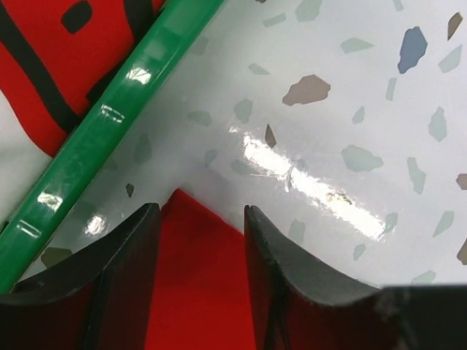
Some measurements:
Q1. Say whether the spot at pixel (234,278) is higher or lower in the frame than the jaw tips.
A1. lower

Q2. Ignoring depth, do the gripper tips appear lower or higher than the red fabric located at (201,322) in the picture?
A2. higher

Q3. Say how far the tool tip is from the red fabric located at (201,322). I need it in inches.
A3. 2.5 in

